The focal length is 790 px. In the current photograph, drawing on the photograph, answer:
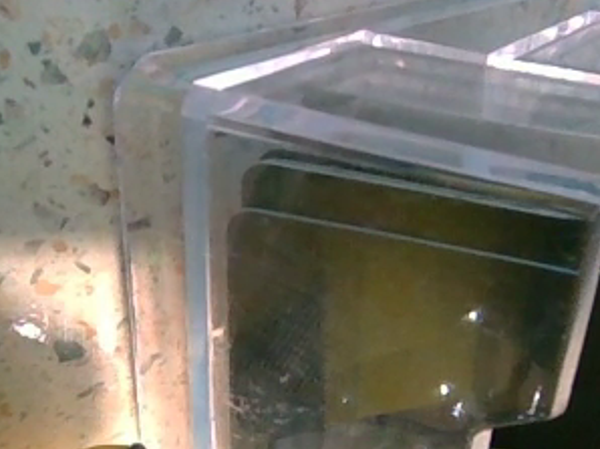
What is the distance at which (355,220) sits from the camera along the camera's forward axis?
0.082m

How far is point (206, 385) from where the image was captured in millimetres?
101

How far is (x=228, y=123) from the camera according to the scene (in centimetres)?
8.8

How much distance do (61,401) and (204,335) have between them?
0.019m

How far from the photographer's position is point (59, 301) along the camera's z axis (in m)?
0.087

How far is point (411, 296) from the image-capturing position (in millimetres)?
83

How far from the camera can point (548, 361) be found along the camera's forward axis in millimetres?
79

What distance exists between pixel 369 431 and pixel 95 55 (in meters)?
0.051

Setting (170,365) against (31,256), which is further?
(170,365)

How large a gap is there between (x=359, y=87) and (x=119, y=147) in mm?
28

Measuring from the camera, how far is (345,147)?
8.1 cm

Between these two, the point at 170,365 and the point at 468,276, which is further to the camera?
the point at 170,365

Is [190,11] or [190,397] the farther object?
[190,397]

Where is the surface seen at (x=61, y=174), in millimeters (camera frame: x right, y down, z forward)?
(-25, -5, 81)

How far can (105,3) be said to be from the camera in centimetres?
7.6

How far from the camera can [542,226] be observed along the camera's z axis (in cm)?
7.5

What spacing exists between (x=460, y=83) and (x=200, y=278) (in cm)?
3.9

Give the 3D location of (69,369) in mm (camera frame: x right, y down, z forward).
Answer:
(-27, 17, 91)

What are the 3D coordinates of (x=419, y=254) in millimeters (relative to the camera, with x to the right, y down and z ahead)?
(12, 3, 81)

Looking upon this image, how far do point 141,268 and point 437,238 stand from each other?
35mm

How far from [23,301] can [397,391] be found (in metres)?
0.042
